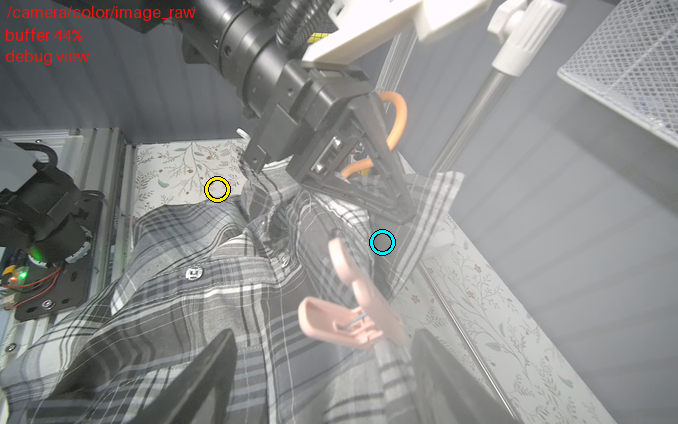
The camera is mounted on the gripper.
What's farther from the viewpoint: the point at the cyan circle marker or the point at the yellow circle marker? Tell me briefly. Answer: The point at the yellow circle marker, I'd say.
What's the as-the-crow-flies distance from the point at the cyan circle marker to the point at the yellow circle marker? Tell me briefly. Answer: Estimated: 45.7 centimetres.
